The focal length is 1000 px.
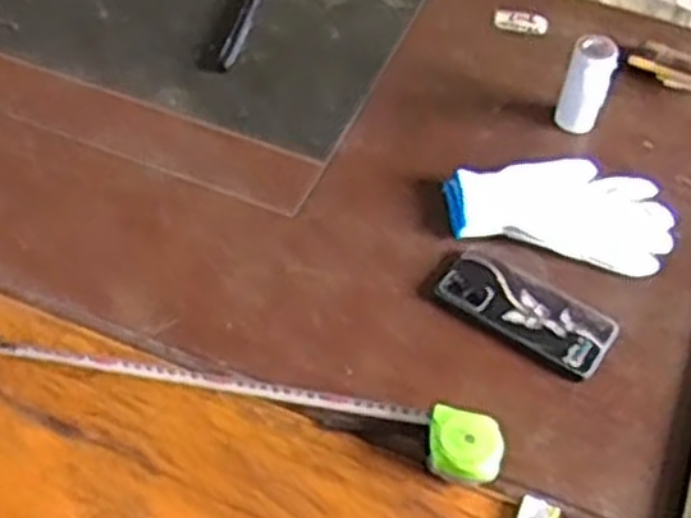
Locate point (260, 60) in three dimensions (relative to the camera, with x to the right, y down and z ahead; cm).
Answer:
(-9.6, -22.4, 112.7)

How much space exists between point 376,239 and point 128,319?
245mm

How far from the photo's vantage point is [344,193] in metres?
0.994

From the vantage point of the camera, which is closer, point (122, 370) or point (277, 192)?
point (122, 370)

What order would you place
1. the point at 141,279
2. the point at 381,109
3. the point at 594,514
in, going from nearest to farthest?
the point at 594,514 < the point at 141,279 < the point at 381,109

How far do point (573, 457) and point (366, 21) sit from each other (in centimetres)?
58.7

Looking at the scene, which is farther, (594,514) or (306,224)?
(306,224)

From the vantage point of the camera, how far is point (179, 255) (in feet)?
3.049

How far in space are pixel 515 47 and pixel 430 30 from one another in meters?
0.100

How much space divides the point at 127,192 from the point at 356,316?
0.261 m

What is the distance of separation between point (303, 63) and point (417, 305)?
0.352 metres

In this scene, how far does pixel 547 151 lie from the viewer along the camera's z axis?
41.80 inches

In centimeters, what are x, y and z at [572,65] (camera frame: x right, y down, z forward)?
(23.5, -20.0, 104.0)

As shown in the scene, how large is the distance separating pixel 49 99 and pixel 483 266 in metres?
0.494

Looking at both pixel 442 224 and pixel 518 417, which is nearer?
pixel 518 417

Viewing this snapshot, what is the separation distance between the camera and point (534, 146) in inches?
41.75

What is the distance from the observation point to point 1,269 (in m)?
0.911

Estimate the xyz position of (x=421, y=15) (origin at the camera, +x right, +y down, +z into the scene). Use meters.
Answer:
(0.090, -0.287, 1.178)

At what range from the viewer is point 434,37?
1.158 metres

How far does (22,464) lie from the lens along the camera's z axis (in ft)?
2.611

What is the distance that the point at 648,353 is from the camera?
90.3cm

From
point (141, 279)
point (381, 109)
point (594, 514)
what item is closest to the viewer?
point (594, 514)

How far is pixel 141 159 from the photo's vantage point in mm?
1007
